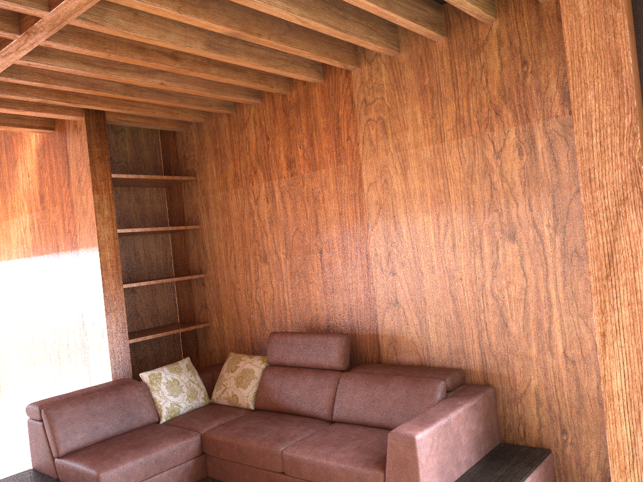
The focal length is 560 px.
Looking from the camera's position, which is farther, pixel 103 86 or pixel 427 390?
pixel 103 86

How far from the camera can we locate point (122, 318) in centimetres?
375

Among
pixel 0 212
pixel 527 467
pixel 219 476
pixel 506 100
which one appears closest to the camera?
pixel 527 467

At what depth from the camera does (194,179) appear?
431cm

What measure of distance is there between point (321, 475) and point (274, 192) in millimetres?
1893

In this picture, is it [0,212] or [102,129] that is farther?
[0,212]

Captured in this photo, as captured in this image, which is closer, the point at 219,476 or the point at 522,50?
the point at 522,50

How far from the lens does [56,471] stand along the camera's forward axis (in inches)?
118

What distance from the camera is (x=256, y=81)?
339cm

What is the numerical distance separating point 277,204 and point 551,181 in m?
1.81

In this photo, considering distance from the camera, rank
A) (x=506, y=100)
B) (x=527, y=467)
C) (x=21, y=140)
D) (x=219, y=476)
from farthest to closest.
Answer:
(x=21, y=140) > (x=219, y=476) > (x=506, y=100) > (x=527, y=467)

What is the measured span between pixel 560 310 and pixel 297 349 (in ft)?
5.07

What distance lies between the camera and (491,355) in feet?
9.38

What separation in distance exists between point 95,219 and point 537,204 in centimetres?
273

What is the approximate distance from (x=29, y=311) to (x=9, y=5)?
2983 mm

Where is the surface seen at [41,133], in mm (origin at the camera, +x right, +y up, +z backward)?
(-2066, 793, -3981)

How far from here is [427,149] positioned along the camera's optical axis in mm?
3017

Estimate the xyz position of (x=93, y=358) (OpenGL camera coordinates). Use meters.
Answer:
(-1.62, -0.78, -3.80)

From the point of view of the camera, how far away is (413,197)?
10.1 feet

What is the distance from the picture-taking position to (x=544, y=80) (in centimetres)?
260

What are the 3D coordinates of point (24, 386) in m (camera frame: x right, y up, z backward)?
(-2.51, -1.17, -4.58)

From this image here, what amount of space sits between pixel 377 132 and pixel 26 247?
9.77 ft

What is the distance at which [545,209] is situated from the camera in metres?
2.64
